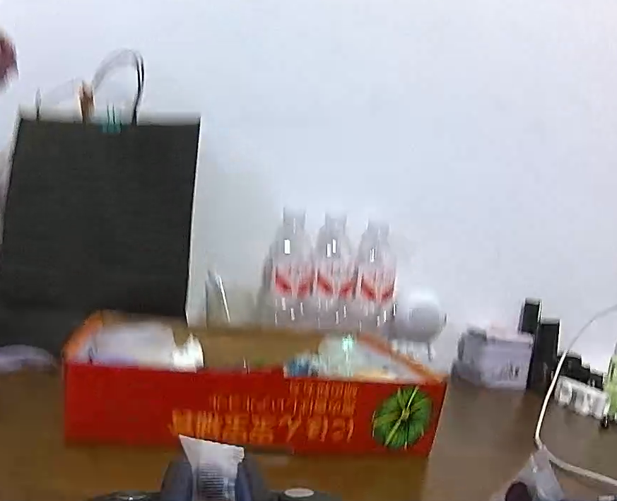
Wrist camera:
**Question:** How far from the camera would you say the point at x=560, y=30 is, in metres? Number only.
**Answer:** 0.877

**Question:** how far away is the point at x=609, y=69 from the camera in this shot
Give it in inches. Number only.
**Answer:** 35.4

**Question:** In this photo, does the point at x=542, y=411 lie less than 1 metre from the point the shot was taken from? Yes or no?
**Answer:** Yes.

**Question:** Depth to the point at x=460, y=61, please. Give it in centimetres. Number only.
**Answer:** 83.5

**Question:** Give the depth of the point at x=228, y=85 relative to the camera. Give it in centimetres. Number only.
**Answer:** 76.1

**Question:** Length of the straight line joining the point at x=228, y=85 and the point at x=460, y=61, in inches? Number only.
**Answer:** 15.3

